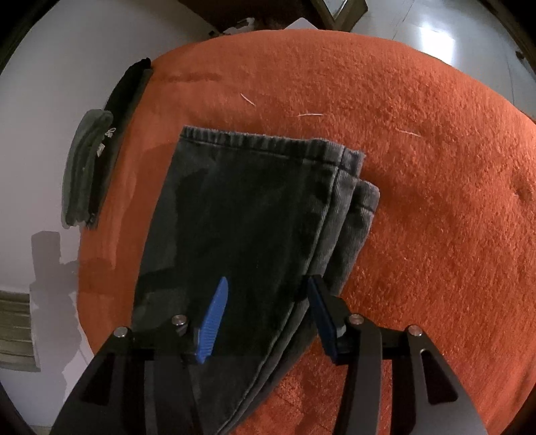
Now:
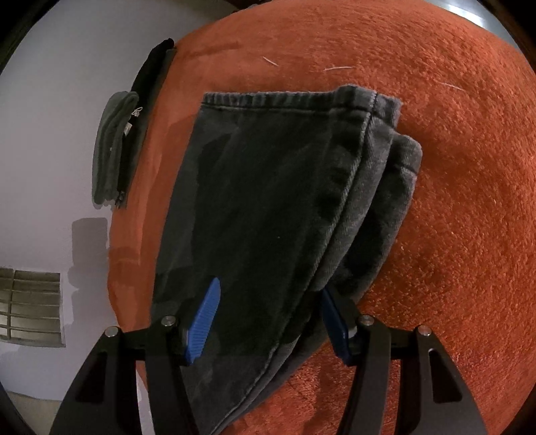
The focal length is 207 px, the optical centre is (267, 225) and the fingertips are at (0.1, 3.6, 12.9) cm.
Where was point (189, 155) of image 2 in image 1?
[167, 185]
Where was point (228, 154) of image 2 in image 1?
[207, 187]
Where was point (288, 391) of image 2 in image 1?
[275, 400]
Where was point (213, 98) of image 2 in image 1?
[192, 133]
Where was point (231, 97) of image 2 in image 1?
[210, 134]
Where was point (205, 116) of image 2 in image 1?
[184, 149]
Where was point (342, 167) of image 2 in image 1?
[314, 213]
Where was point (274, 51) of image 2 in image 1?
[252, 89]
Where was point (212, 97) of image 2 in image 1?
[191, 131]
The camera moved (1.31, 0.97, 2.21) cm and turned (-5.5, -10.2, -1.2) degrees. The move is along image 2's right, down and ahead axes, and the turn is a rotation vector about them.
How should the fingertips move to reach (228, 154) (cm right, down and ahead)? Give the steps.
Match in image 1: (207, 187)
Lens distortion: small
With the camera's turn undone = (207, 187) rotated by (5.5, 10.2, 1.2) degrees = (246, 167)
Disparity in x = 246 - 228 = 18 px
Pixels from centre = 246 - 267 = -21 px
Depth = (focal length * move right - pixels from centre * move ahead) / disparity = (207 * 1.31 - (-21) * 2.21) / 18 = (271.17 - (-46.41)) / 18 = 317.58 / 18 = 17.6 cm
Right of the camera ≈ -3.5 cm
Down from the camera ≈ -6.5 cm
From the fingertips = (right, down, depth) - fingertips = (-3.5, -6.5, 17.6) - (0.1, 3.6, 12.9) = (-3.6, -10.1, 4.7) cm
If I closed now, would that point be between the fingertips? no
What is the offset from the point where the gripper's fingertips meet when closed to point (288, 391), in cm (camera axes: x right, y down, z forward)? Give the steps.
Match in image 1: (275, 400)
Lens distortion: too large to triangulate
Estimated depth ≈ 14.7 cm
Right of the camera ≈ 2.1 cm
Down from the camera ≈ 15.6 cm
From the fingertips = (right, down, depth) - fingertips = (2.1, 15.6, 14.7) - (0.1, 3.6, 12.9) = (2.0, 12.0, 1.8) cm
If I closed now, would that point be between the fingertips? no
